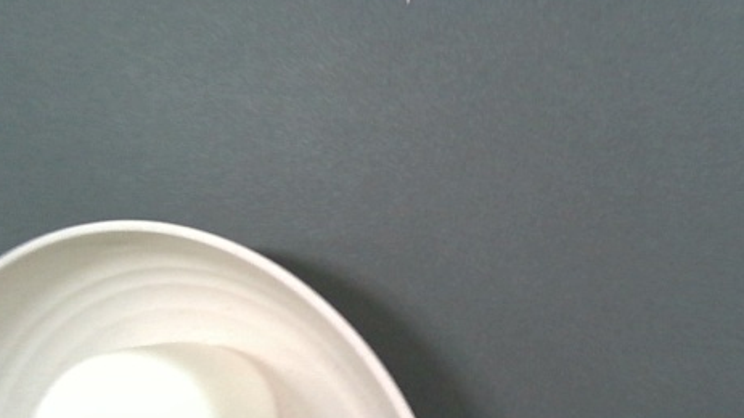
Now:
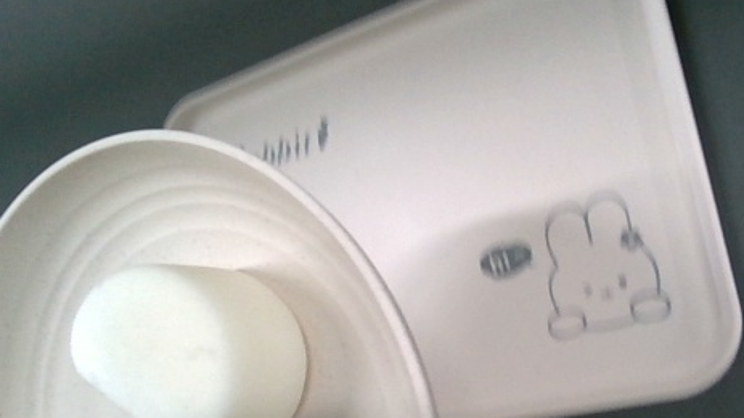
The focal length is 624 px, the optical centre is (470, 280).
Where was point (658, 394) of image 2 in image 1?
out of view
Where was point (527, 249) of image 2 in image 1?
out of view
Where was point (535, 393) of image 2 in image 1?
out of view
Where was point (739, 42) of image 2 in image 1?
out of view
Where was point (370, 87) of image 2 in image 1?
out of view
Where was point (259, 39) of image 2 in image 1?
out of view
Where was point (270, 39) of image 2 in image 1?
out of view
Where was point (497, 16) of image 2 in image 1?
out of view
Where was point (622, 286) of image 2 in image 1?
out of view
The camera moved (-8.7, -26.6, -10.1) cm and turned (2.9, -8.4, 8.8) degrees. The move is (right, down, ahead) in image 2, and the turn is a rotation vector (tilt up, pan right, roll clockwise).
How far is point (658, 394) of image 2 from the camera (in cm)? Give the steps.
Same point in image 1: out of view, so can't triangulate
Estimated depth ≈ 28.8 cm
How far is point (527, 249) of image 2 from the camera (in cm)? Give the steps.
Same point in image 1: out of view, so can't triangulate
Estimated depth ≈ 30.8 cm
